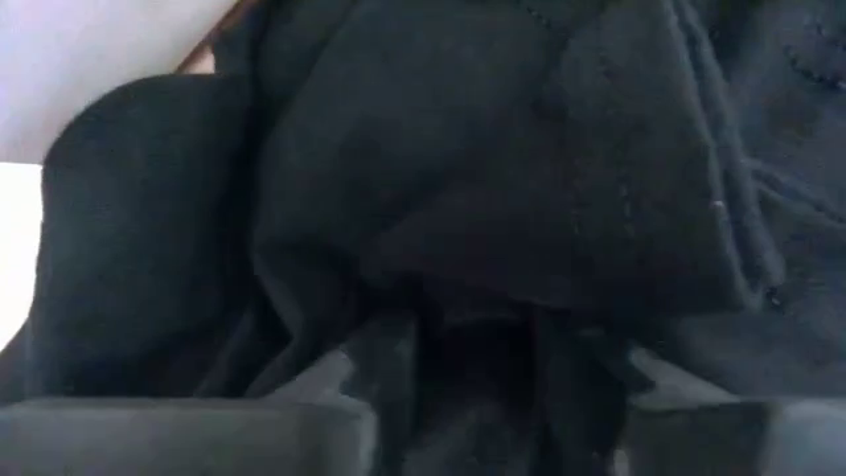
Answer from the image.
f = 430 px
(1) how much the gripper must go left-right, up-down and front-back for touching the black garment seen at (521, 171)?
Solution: 0.9 cm right / 3.8 cm up / 1.0 cm back
